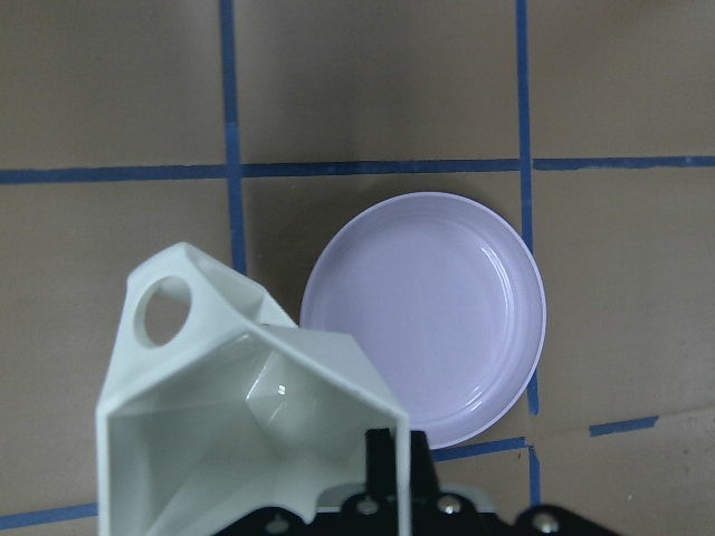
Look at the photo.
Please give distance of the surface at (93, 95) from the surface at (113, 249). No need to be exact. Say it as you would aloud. Eleven centimetres
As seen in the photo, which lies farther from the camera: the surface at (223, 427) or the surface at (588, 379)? The surface at (588, 379)
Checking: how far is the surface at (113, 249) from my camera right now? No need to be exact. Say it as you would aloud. Thirty-seven centimetres
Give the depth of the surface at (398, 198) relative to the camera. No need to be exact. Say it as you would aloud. Thirty-eight centimetres
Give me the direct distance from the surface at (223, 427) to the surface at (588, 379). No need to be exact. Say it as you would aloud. Thirty-seven centimetres
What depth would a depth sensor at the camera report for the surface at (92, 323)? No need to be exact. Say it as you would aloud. Thirty-seven centimetres
